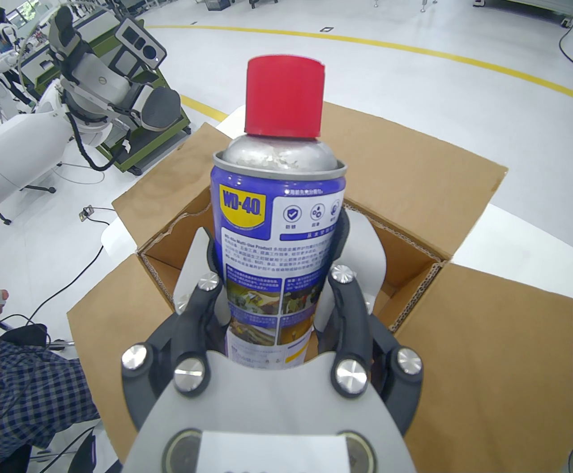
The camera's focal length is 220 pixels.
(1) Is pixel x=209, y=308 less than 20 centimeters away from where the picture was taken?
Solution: Yes.
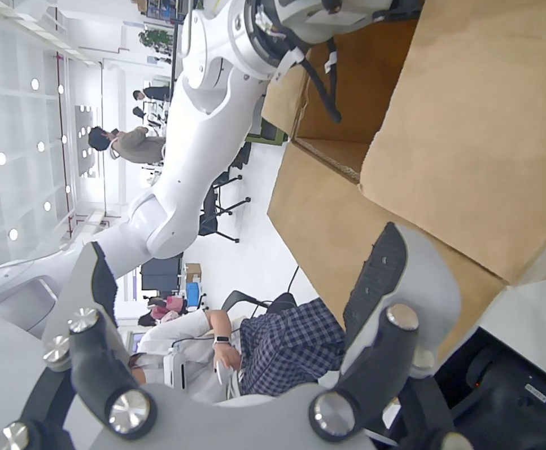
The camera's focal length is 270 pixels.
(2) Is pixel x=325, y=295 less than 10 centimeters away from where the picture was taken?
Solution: No.
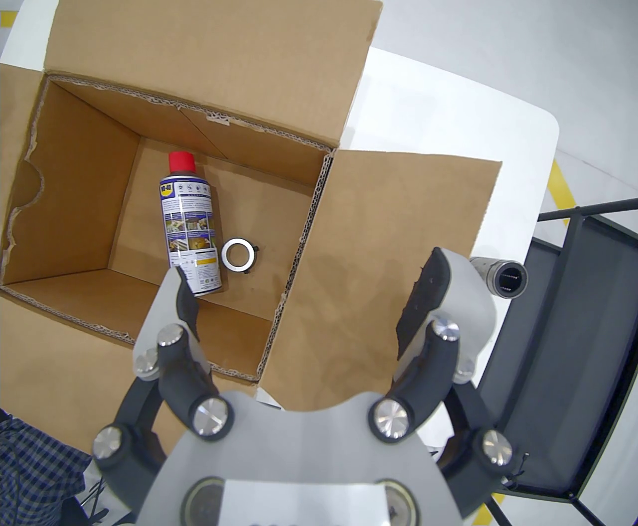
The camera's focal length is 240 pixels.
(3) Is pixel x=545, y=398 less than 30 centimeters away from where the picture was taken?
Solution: No.
